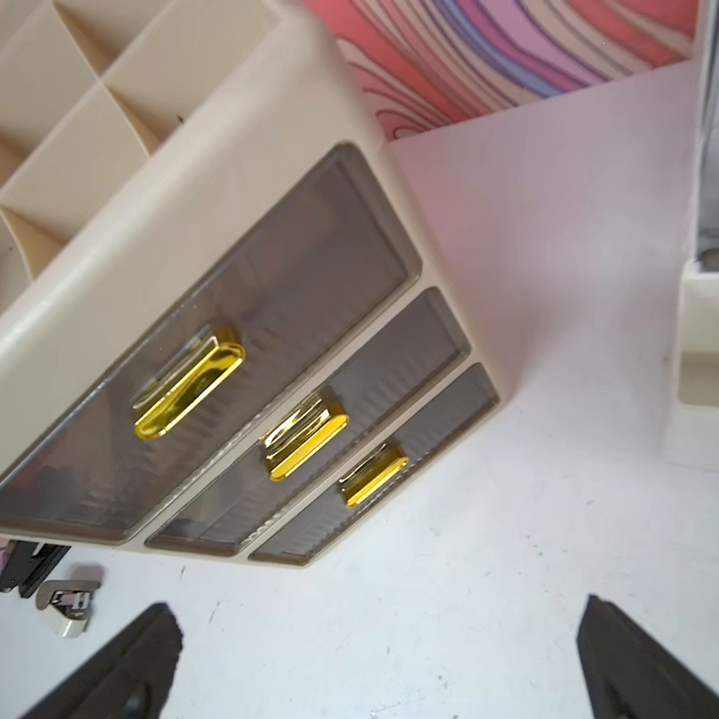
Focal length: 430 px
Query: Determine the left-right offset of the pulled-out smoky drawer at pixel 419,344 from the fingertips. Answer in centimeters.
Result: right by 1.6
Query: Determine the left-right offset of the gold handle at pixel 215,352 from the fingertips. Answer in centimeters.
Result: left by 6.6
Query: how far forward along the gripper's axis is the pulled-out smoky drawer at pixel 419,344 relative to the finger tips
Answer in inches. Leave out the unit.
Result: 5.6
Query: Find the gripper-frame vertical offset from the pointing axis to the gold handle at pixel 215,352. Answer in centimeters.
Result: up by 2.3
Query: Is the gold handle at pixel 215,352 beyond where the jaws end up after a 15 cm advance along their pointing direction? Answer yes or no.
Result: no
